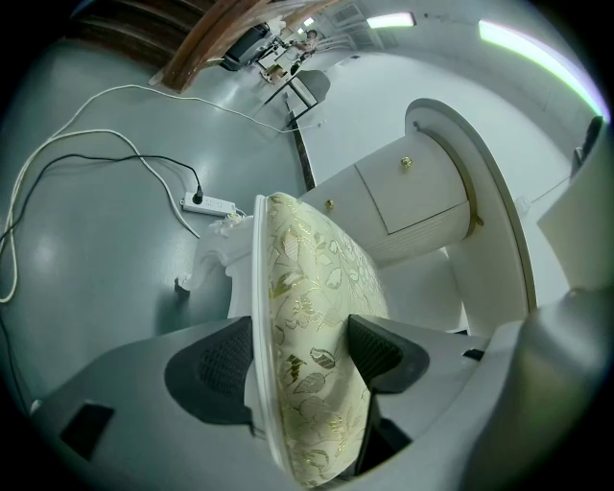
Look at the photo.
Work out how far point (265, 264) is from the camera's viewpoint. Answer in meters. In this image, the depth of point (265, 264) is roughly 0.092 meters.
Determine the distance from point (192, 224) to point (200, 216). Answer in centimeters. Measured in 3D, the distance from point (192, 224) to point (200, 216) is 4.7 centimeters.
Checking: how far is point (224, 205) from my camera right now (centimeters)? Point (224, 205) appears at a camera distance of 51.2 centimeters.
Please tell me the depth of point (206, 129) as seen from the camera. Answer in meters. The distance from the camera to point (206, 129) is 0.563 meters.
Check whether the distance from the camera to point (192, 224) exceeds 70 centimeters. no
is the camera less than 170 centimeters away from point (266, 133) yes
